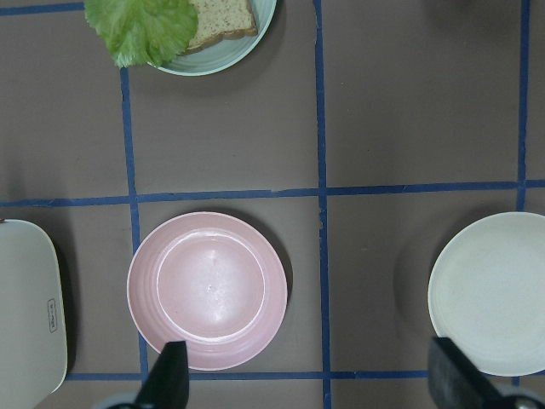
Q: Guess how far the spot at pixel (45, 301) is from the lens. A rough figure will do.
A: ~19 inches
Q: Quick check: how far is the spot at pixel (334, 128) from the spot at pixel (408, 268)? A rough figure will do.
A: ~8 inches
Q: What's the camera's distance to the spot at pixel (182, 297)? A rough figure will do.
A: ~21 inches
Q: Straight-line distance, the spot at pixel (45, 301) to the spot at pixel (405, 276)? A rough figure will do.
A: ~18 inches
